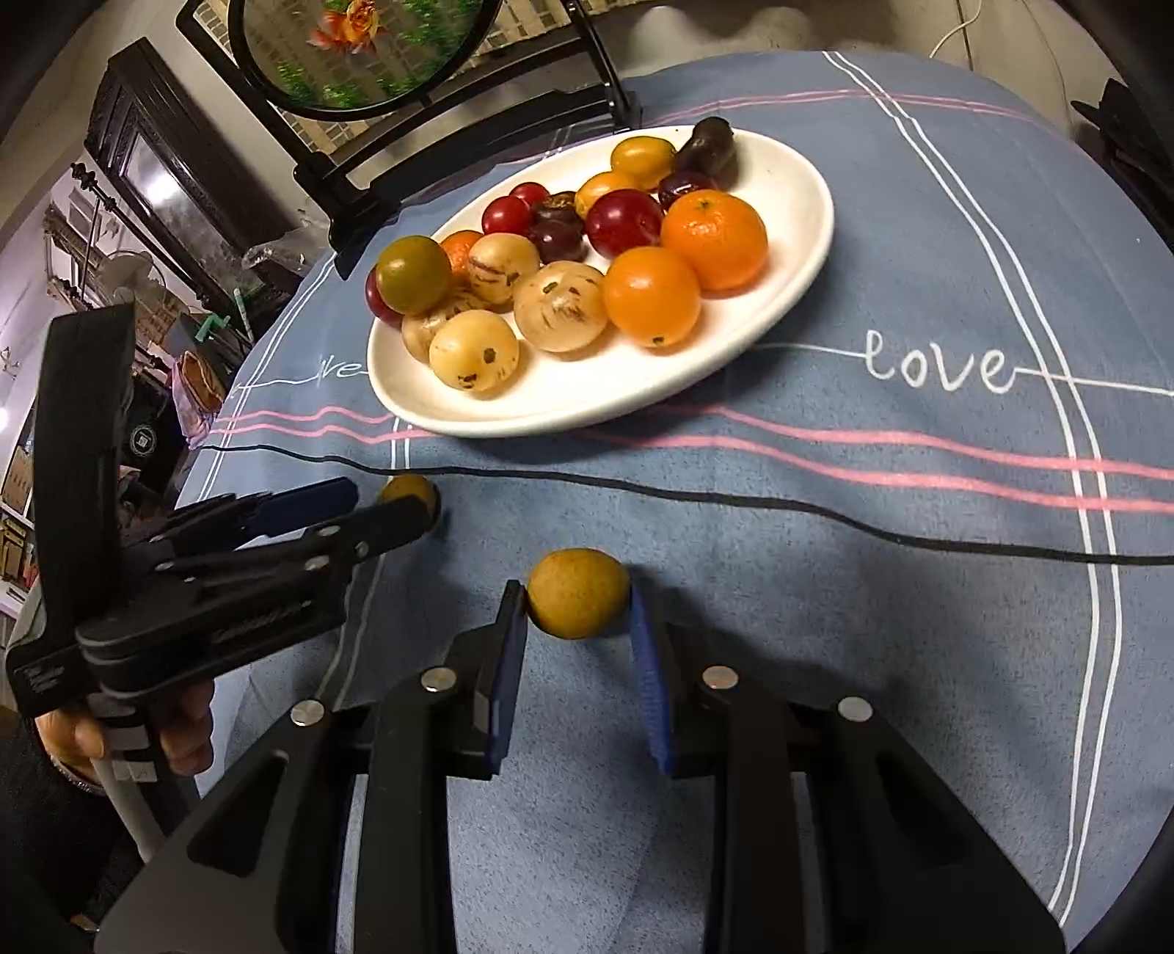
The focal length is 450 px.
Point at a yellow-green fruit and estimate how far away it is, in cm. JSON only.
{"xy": [577, 591], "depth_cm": 11.0}
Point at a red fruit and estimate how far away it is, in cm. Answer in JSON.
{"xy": [625, 220], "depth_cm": 18.4}
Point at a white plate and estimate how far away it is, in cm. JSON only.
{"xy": [552, 392], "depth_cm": 18.8}
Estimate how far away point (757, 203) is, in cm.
18.8
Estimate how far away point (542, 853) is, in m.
0.109
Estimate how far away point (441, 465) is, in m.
0.202
